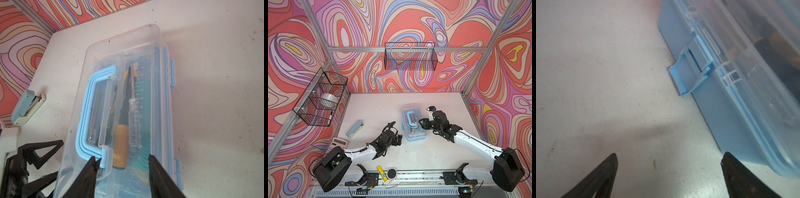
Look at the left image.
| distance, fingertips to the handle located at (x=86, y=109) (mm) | 94 |
